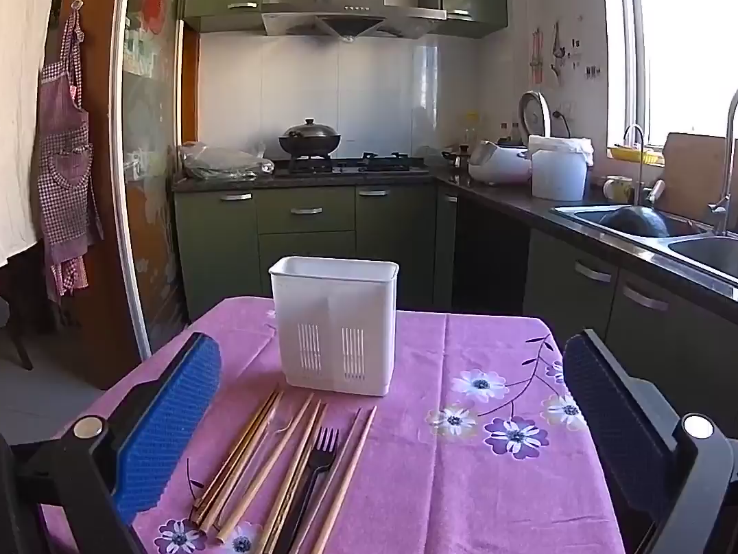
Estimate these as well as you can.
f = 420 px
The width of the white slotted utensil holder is 14 centimetres.
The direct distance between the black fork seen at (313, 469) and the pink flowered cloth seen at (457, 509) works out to 14 centimetres.
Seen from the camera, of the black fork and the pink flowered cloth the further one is the black fork.
